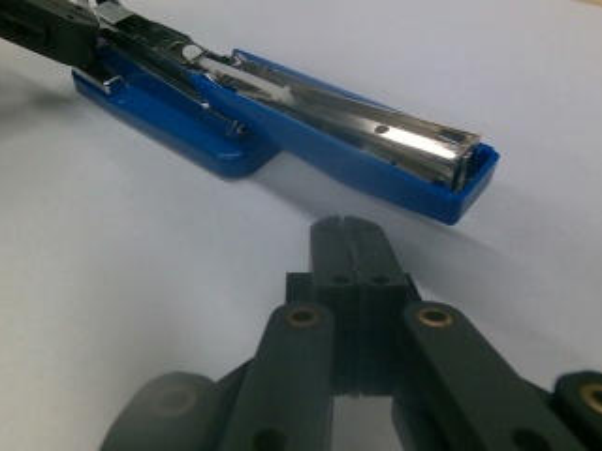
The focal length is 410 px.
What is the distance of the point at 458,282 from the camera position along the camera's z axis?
127 millimetres

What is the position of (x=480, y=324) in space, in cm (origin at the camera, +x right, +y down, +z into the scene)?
(5.2, 2.9, 11.8)

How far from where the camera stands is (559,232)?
0.443 feet

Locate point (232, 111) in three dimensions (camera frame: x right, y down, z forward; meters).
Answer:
(-0.026, -0.043, 0.155)

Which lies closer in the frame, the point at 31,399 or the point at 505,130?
the point at 31,399

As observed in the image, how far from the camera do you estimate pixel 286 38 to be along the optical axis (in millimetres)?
234

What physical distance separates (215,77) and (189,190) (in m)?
0.045

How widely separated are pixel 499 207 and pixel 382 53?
0.114 meters

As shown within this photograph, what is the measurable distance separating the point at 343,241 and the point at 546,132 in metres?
0.126

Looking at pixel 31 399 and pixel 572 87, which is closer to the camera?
pixel 31 399

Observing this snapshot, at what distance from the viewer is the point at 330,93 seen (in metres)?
0.138

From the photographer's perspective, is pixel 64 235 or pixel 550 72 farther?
pixel 550 72

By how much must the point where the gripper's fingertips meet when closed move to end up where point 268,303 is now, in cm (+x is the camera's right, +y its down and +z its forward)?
(-2.1, 1.8, 1.6)

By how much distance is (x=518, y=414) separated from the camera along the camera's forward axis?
4.7cm

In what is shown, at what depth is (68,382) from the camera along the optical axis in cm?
11.9

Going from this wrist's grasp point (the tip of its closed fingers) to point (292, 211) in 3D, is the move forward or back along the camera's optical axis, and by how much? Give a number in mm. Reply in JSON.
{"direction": "forward", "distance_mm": 39}

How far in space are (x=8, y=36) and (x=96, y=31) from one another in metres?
0.038

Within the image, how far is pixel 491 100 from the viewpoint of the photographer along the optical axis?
182mm

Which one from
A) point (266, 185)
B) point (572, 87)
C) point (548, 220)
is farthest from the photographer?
point (572, 87)

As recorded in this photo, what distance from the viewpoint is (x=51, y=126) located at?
20.0cm

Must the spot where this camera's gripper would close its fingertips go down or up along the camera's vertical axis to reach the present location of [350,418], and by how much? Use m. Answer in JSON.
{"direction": "down", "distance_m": 0.042}

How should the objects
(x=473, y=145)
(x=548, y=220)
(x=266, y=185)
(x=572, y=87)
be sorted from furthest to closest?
(x=572, y=87) > (x=266, y=185) > (x=548, y=220) > (x=473, y=145)

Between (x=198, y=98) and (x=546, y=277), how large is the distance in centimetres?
14.2

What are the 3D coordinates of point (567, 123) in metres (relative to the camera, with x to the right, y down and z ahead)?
(0.111, -0.043, 0.168)

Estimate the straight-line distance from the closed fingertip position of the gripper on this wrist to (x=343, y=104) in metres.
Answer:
0.049

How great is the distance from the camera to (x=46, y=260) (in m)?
0.148

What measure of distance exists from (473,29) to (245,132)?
0.149 metres
